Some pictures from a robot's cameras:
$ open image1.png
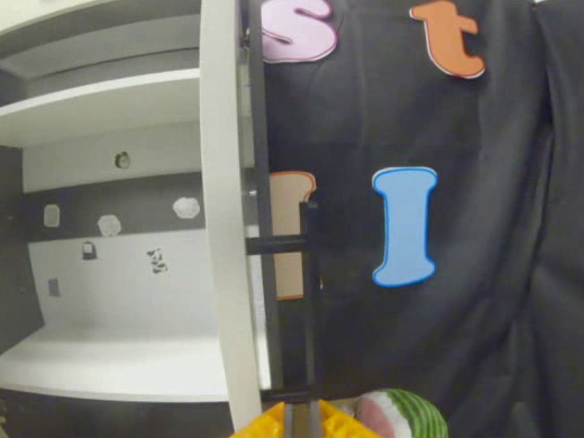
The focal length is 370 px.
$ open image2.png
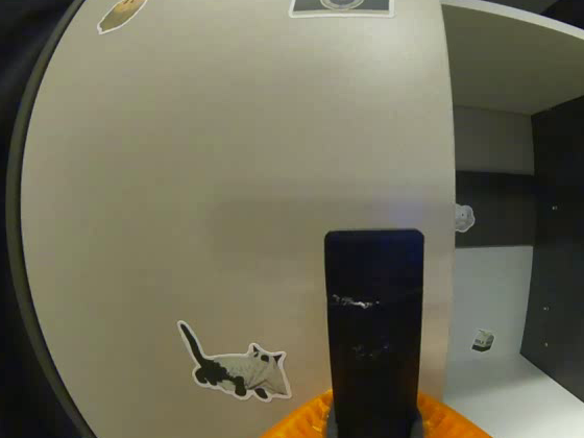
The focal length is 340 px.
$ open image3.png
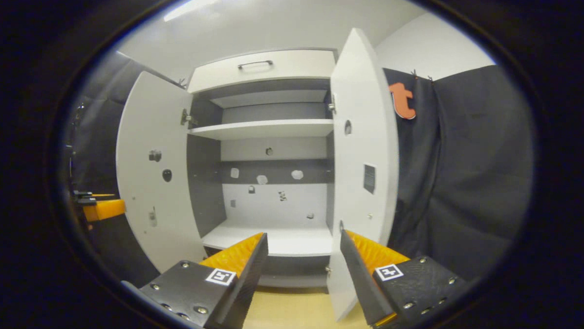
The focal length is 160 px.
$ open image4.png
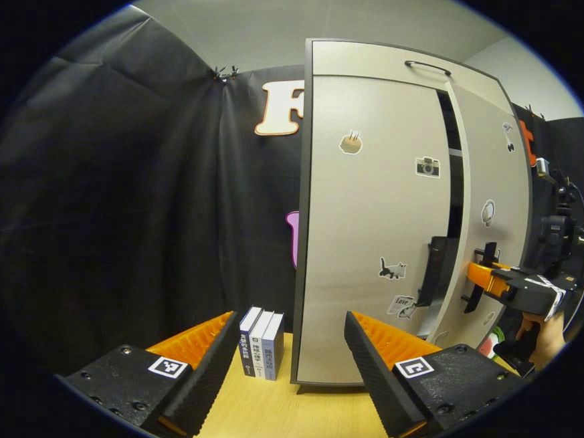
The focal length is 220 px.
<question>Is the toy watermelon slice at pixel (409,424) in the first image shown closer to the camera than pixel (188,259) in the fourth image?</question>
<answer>Yes</answer>
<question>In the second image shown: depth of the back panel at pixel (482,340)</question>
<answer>396 mm</answer>
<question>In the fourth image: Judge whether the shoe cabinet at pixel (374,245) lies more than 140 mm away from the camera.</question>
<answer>Yes</answer>
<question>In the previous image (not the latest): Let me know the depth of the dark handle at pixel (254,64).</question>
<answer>408 mm</answer>
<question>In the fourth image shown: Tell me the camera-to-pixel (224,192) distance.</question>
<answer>840 mm</answer>
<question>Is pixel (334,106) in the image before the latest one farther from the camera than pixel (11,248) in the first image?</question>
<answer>No</answer>
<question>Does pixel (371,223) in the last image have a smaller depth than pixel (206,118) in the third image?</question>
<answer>Yes</answer>
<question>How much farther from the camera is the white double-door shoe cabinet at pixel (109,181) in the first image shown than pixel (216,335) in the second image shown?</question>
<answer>526 mm</answer>
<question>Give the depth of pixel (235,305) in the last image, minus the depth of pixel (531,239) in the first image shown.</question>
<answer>142 mm</answer>
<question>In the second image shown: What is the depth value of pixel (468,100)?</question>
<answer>370 mm</answer>
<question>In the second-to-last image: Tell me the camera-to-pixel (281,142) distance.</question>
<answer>724 mm</answer>
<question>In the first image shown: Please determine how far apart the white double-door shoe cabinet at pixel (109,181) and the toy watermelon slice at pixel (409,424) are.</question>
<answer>814 mm</answer>
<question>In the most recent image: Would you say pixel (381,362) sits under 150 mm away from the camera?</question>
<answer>Yes</answer>
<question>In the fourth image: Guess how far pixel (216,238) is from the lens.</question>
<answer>847 mm</answer>
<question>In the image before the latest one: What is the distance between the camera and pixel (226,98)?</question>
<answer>553 mm</answer>
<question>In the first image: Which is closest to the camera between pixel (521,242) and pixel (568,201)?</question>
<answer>Pixel (568,201)</answer>
